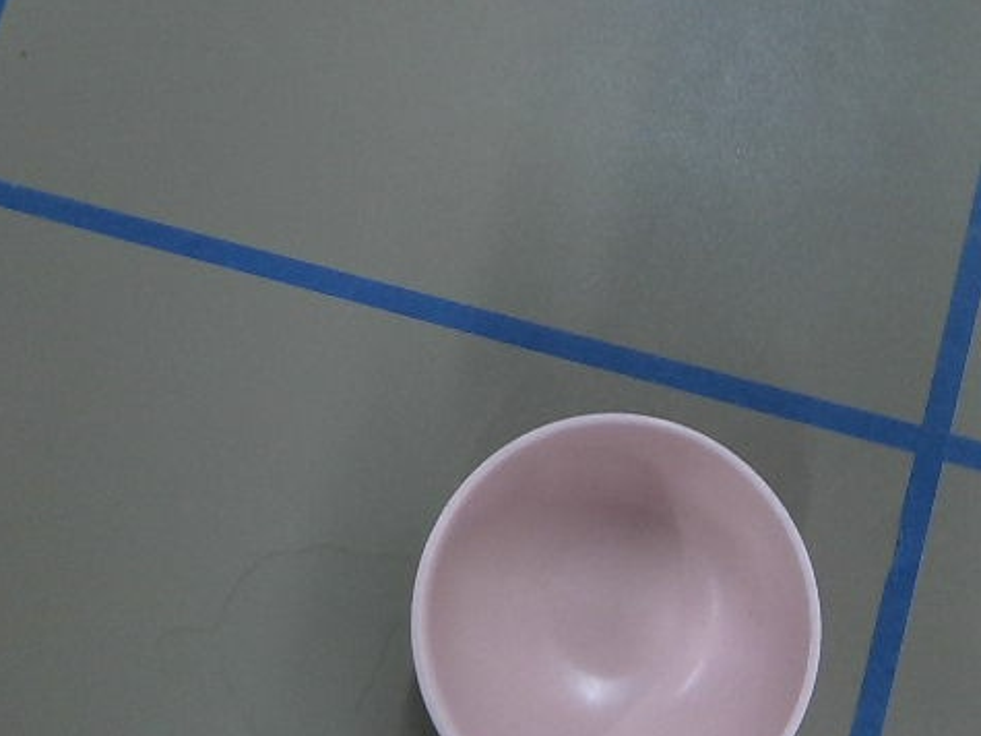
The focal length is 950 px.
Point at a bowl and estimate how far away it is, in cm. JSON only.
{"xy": [616, 604], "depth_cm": 34.2}
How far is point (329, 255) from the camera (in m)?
0.365
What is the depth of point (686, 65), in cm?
36.6
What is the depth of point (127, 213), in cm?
37.3
